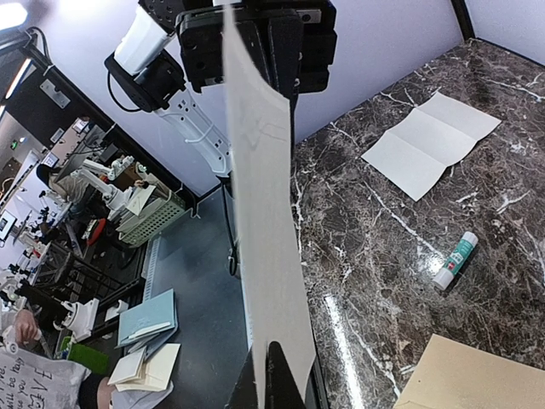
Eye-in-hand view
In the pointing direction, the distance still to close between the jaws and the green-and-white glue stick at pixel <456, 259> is 8.2 in.
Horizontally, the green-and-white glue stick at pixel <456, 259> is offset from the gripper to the right.
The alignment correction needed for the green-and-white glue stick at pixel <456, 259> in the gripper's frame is 10.2 in to the right and 4.8 in down.
